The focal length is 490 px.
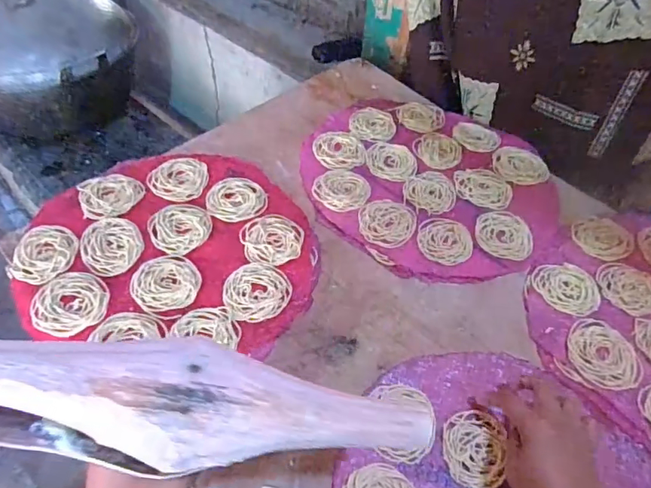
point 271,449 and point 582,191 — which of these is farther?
point 582,191

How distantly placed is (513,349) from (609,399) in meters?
0.106

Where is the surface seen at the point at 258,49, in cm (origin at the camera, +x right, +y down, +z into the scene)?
(-16.3, -47.1, 118.0)

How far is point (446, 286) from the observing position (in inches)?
23.87

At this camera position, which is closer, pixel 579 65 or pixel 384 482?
pixel 384 482

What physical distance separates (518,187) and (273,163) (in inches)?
14.16

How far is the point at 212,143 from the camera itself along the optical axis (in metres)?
0.720

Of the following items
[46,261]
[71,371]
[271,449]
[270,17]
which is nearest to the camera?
[71,371]

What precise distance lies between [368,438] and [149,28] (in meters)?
1.563

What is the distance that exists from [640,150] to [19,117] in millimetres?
1243

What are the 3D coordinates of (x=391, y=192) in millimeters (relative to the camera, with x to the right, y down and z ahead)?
(93, -73, 687)

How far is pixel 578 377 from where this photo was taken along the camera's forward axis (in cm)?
53.0

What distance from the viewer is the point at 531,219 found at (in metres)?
0.676

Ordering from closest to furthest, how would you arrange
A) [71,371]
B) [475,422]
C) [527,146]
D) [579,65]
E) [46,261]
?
1. [71,371]
2. [475,422]
3. [46,261]
4. [579,65]
5. [527,146]

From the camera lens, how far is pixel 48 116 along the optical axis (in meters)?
1.175

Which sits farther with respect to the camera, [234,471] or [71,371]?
[234,471]

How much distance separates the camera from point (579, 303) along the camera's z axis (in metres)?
0.585

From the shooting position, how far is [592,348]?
1.804 feet

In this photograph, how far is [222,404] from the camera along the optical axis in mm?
258

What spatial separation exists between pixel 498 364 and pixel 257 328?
10.75 inches

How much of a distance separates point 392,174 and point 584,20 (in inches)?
12.32

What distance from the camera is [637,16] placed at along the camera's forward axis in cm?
58.1

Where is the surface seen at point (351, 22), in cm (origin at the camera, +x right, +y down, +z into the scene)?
(5.8, -49.3, 108.6)
